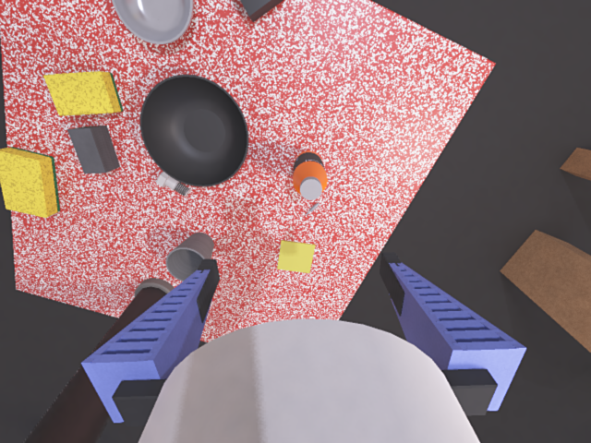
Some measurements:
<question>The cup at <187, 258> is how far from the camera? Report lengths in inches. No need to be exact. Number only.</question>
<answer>22</answer>
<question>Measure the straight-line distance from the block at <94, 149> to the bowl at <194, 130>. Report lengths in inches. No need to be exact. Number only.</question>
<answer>6</answer>
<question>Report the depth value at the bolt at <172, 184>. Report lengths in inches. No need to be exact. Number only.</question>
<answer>19</answer>
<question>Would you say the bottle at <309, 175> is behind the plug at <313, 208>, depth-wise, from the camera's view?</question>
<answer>No.</answer>
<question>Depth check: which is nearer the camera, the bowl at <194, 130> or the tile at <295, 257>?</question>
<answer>bowl</answer>
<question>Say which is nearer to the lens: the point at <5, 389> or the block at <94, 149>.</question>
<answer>block at <94, 149></answer>
